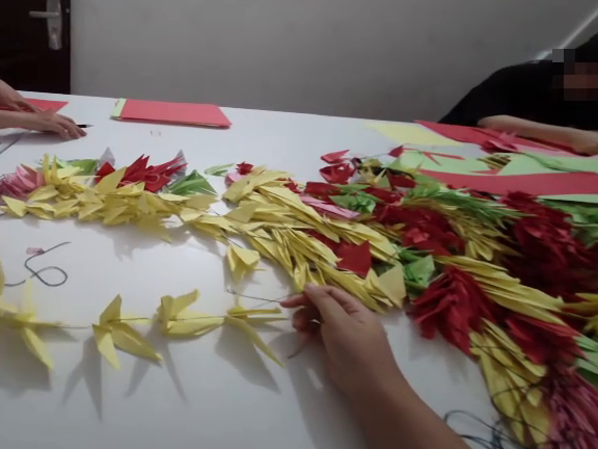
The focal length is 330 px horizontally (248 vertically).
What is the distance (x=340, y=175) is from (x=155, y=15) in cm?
181.2

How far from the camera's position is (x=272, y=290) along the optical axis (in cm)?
44.1

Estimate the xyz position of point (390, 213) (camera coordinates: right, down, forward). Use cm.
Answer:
(12.3, -2.8, 63.3)

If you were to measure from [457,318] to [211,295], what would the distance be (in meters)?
0.25

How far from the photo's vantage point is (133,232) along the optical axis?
430 millimetres

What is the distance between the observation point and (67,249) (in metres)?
0.36

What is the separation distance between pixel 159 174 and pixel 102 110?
50.7 cm

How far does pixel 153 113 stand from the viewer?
85.8 cm

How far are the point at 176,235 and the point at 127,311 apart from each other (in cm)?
16.4

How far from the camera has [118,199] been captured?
43.1 centimetres

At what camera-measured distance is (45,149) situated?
54.4cm

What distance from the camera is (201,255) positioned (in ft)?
1.48

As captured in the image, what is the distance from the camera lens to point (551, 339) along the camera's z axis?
1.608ft

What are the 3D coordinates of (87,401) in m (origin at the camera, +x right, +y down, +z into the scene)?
(-0.162, 0.197, 0.259)

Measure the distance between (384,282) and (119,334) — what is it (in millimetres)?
314

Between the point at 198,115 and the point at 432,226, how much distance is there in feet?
2.17

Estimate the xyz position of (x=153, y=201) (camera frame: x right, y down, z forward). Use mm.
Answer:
(-176, -33, 416)

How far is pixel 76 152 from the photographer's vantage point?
1.852ft
